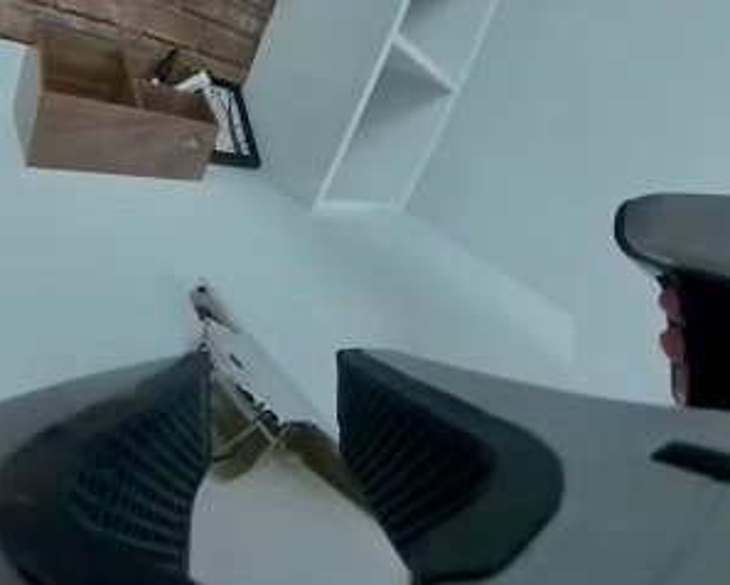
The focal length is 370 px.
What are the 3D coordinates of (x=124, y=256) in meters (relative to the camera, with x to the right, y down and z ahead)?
(-0.162, -0.016, 0.220)

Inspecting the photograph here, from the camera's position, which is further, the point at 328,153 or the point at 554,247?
the point at 554,247

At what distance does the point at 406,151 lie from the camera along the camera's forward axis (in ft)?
2.234

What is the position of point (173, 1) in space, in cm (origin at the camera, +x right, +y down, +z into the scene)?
(-27.5, -42.6, 38.5)

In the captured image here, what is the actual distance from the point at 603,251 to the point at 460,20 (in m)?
0.590

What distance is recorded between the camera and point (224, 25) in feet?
1.576

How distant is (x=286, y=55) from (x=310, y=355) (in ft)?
1.453

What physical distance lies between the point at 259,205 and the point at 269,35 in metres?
0.297

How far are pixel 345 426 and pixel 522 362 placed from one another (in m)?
0.345

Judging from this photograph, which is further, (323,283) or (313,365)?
(323,283)

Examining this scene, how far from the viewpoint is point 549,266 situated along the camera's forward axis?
783mm

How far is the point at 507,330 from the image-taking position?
0.466 meters

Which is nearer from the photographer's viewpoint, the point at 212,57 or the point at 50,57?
the point at 50,57

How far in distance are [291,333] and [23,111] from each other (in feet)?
1.071

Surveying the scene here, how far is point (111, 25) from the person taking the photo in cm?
34.2

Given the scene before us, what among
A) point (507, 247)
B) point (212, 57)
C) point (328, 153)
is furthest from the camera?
point (507, 247)

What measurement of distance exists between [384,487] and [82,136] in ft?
1.098

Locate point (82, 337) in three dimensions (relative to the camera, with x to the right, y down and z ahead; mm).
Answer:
(-139, 32, 159)

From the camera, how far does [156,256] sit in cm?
24.1

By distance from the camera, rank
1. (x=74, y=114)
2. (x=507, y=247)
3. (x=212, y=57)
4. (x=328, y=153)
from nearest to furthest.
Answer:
(x=74, y=114) → (x=328, y=153) → (x=212, y=57) → (x=507, y=247)

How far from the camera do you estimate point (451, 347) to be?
0.359 m

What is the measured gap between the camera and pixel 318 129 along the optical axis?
1.498 ft

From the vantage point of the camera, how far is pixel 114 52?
11.03 inches
